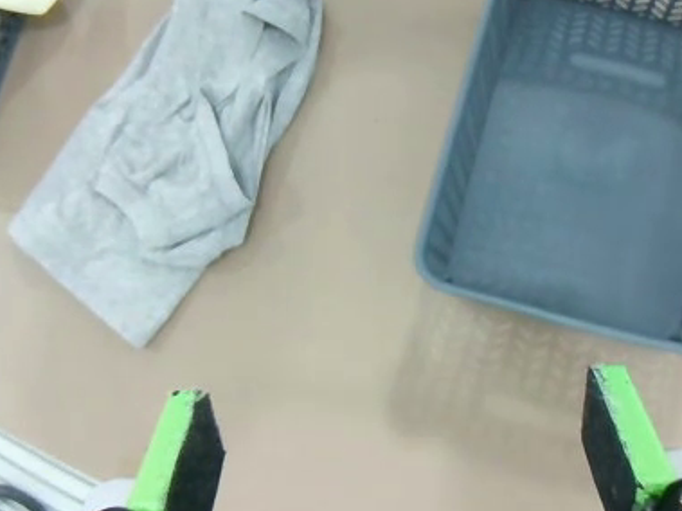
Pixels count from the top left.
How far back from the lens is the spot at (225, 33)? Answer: around 57.1 cm
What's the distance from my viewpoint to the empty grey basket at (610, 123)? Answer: around 50.9 cm
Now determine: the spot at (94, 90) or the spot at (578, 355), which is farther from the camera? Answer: the spot at (94, 90)
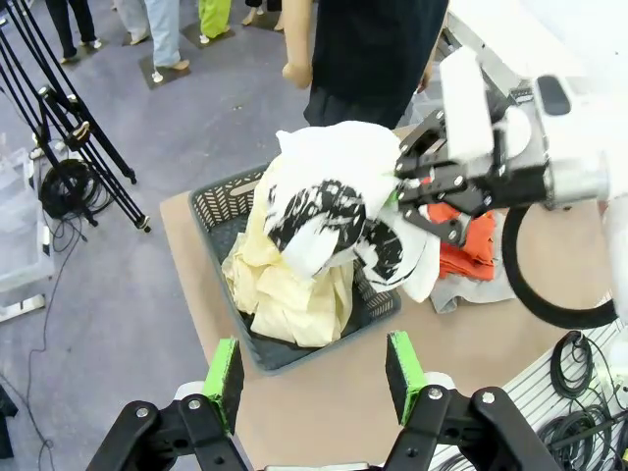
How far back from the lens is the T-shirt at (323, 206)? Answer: around 30.6 cm
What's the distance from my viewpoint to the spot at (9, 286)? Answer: around 127.2 cm
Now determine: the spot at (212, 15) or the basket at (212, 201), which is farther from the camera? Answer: the spot at (212, 15)
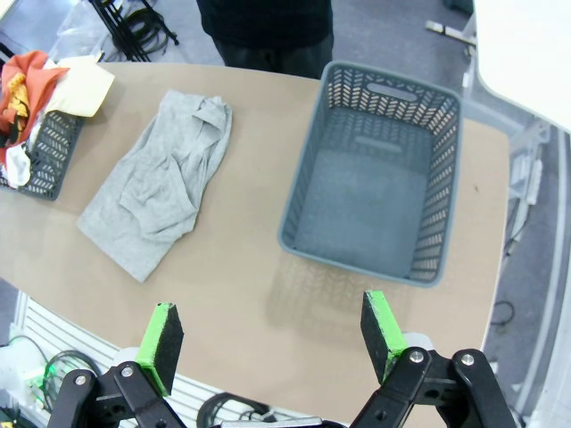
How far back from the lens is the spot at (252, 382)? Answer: around 49.9 cm
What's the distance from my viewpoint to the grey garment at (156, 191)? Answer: around 54.5 cm
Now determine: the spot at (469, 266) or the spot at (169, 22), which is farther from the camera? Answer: the spot at (169, 22)
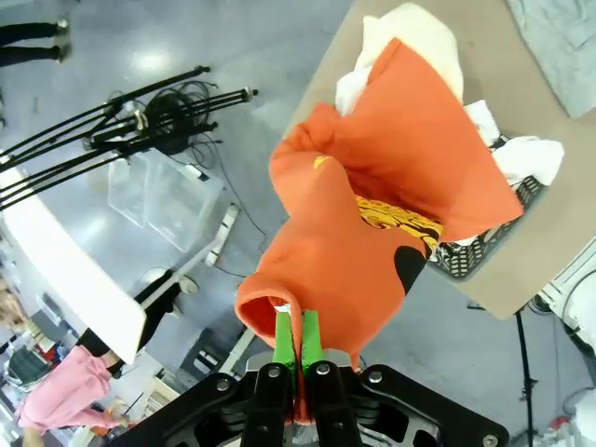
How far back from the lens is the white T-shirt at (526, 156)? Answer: around 33.5 cm
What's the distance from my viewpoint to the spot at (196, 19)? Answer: around 142.7 cm
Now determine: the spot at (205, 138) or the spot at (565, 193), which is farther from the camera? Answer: the spot at (205, 138)
